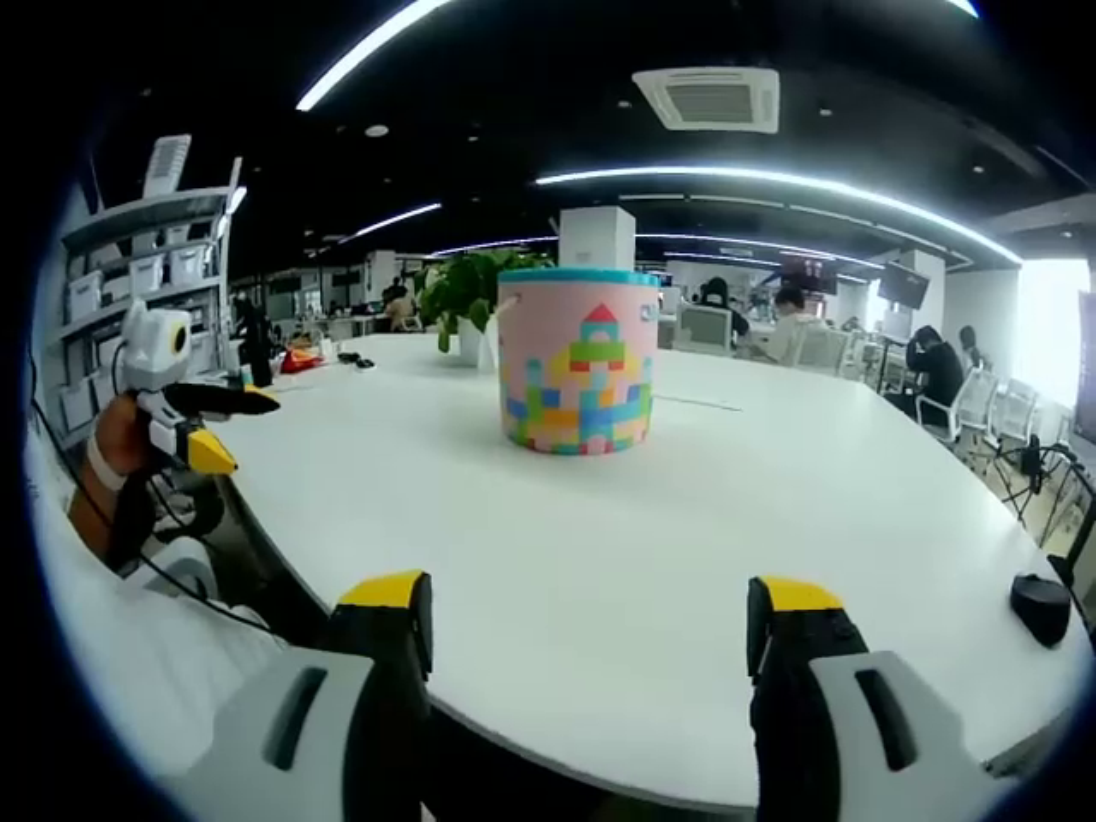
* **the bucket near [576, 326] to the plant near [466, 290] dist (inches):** 19
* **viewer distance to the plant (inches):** 29
